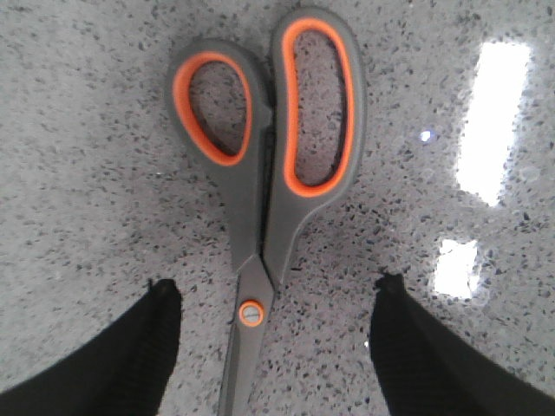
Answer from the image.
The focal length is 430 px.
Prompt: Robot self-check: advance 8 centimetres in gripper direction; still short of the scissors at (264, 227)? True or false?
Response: false

